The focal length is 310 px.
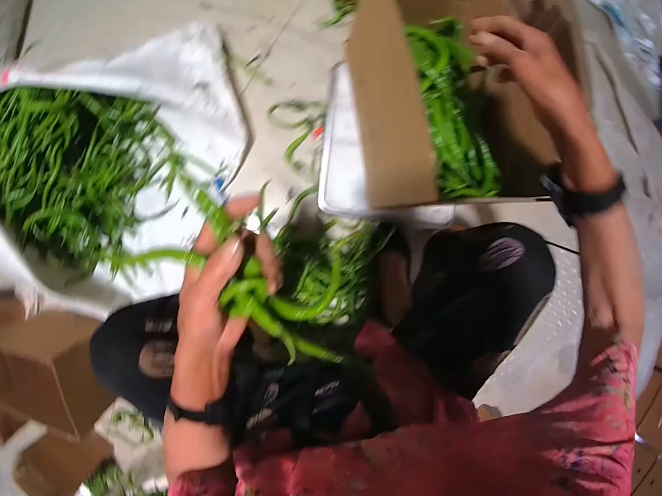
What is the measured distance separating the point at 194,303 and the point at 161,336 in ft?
0.339

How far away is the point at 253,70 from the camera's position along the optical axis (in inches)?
25.35

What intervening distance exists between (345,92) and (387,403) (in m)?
0.565

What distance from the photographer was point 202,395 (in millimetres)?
264

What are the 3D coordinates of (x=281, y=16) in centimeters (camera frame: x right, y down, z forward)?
(-10.7, -60.6, 63.3)

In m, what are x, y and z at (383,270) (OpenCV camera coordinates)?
(0.119, 0.050, 0.692)

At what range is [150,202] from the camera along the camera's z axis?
639 mm

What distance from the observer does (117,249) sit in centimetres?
63.0

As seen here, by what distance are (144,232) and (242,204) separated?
528 mm

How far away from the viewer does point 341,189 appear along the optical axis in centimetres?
60.3

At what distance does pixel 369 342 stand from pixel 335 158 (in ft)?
1.159

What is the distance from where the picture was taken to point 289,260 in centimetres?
68.5

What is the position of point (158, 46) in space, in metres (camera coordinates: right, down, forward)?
(-0.369, -0.456, 0.501)

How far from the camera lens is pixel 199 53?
1.793 ft

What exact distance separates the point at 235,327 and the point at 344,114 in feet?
1.590

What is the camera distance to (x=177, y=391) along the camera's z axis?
0.260 metres

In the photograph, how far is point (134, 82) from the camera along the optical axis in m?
0.450

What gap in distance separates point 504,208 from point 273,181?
578mm
